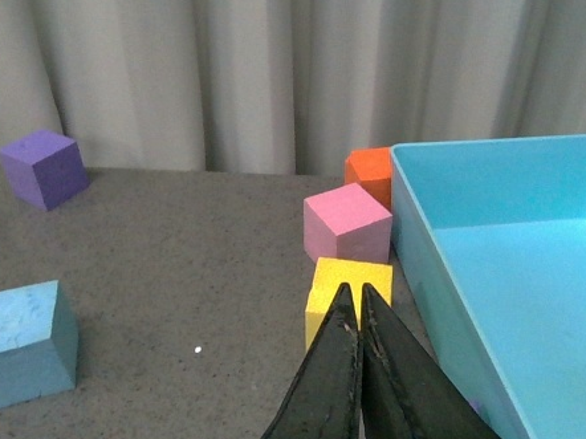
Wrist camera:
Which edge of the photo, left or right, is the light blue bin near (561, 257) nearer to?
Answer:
Right
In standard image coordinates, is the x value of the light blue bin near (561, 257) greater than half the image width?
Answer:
Yes
